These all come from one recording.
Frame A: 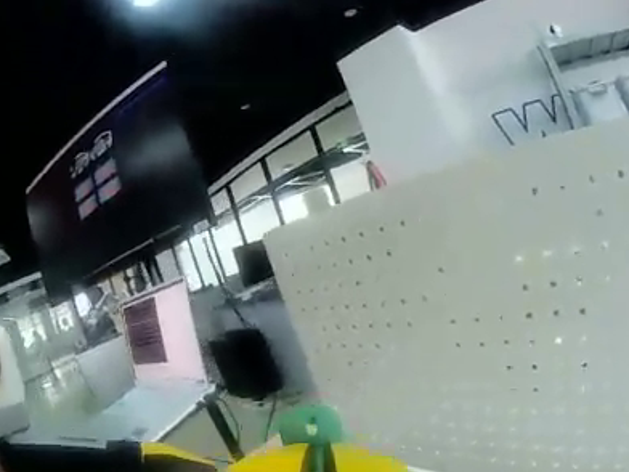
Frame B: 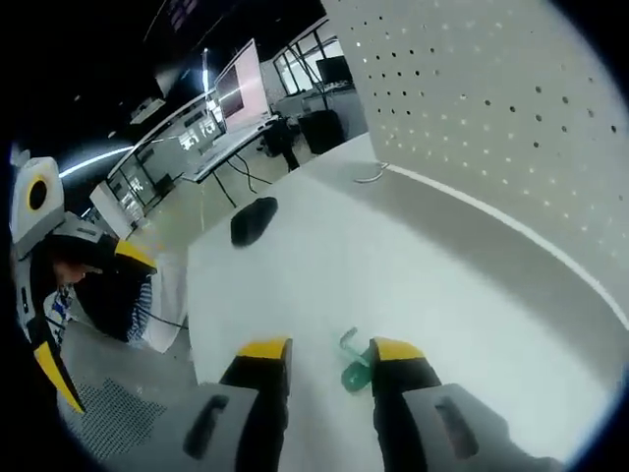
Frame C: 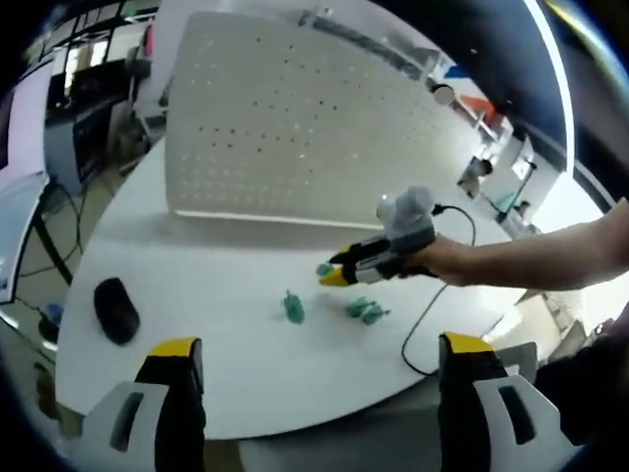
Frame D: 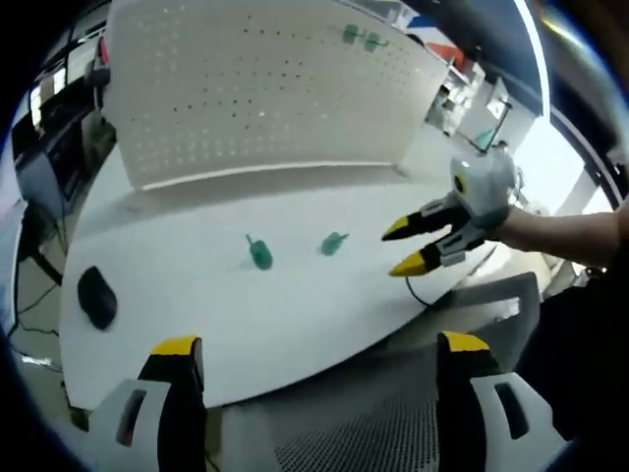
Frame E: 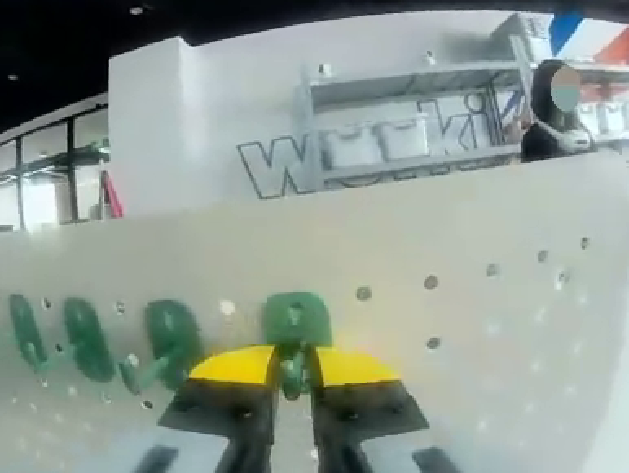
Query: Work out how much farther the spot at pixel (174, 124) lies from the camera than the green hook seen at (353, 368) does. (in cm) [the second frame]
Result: 375.7
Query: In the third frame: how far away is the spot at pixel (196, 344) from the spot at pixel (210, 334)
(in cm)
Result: 18.7
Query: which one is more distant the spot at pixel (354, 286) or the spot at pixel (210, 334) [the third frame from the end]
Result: spot at pixel (354, 286)
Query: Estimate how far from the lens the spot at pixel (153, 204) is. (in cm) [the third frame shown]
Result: 36.8
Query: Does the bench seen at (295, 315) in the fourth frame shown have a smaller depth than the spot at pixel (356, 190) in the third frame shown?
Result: yes
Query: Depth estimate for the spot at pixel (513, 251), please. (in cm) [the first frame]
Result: 24.8
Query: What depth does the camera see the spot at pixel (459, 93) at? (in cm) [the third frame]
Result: 257.2
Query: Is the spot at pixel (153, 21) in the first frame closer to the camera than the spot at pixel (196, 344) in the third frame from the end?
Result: no
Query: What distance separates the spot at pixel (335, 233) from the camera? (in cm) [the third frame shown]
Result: 49.5
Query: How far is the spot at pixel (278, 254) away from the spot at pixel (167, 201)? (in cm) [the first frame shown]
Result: 26.3
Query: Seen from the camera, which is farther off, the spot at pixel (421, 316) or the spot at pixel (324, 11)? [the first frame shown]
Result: spot at pixel (324, 11)
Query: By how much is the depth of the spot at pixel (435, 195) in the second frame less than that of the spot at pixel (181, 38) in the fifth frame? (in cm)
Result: 220.1
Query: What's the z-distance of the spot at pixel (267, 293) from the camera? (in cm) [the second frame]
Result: 22.0
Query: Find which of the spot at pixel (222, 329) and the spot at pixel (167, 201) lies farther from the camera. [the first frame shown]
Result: spot at pixel (222, 329)
